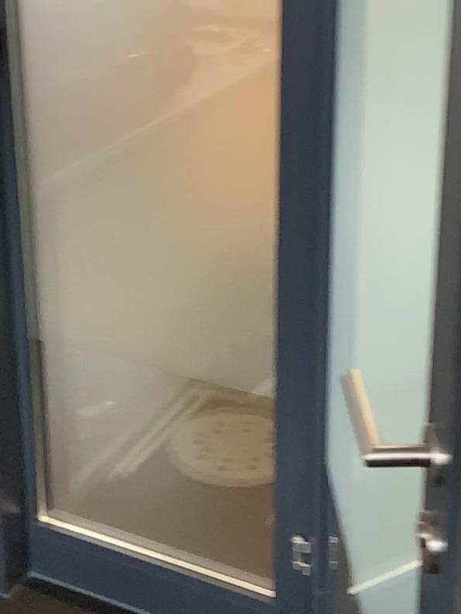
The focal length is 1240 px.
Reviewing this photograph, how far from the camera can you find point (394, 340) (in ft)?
3.61

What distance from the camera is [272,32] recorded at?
6.17 ft

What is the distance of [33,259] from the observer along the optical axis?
2.32 metres

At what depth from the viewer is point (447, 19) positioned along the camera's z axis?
90cm

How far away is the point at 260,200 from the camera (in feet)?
6.68

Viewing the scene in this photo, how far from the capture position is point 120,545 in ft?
8.01

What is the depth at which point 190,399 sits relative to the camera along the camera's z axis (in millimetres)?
3149
